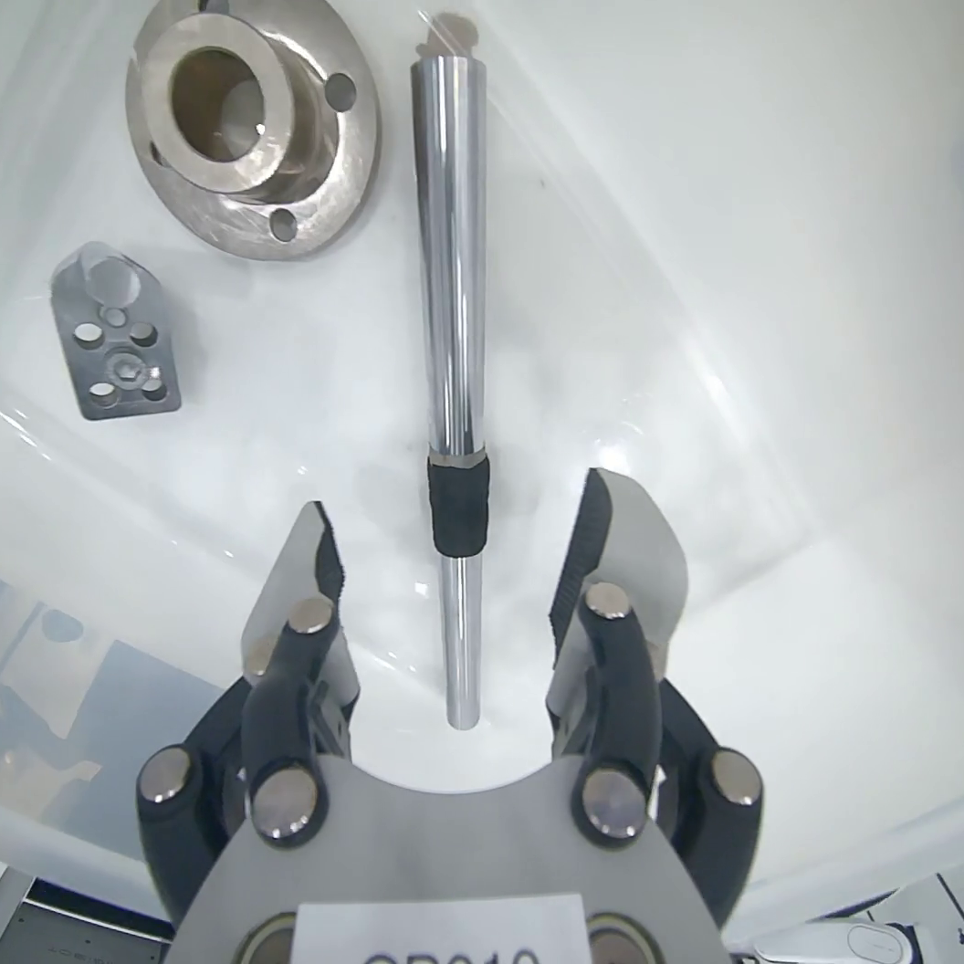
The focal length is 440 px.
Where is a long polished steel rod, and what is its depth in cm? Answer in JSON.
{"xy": [447, 272], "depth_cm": 11.1}
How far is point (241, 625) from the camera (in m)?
0.187
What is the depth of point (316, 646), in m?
0.081
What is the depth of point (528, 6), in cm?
9.0
